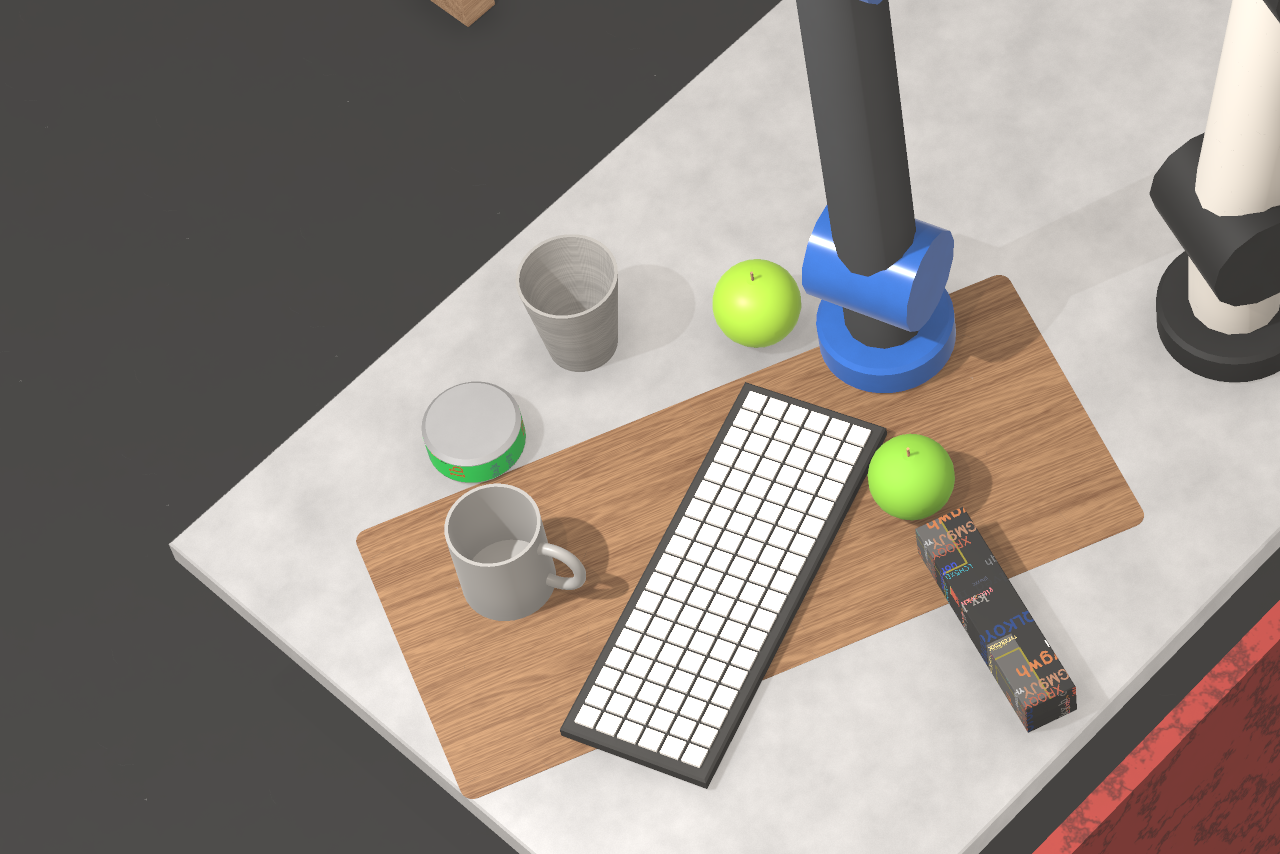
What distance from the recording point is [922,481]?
2.999m

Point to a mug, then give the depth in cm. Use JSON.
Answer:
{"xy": [505, 553], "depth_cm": 307.6}

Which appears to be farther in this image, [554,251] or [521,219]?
[521,219]

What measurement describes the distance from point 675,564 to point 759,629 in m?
0.094

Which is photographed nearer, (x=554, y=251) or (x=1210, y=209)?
(x=1210, y=209)

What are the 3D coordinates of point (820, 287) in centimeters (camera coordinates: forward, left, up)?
(304.7, -14.8, 11.5)

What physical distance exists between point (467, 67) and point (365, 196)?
213 millimetres

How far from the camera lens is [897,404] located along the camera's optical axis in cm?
311.2

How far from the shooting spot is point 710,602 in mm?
3014

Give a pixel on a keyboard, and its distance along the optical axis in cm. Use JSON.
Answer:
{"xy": [724, 585], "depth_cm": 301.7}

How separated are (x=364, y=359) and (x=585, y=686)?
123.3 centimetres

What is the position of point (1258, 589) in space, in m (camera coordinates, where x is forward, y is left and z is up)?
(3.851, -0.643, -0.169)

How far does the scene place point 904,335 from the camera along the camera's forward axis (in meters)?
3.094

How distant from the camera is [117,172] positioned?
4348 mm

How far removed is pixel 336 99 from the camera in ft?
14.325

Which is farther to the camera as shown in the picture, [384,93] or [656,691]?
[384,93]

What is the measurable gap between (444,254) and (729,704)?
1365mm

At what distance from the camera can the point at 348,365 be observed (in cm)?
415.4

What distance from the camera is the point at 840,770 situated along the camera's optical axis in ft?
9.615
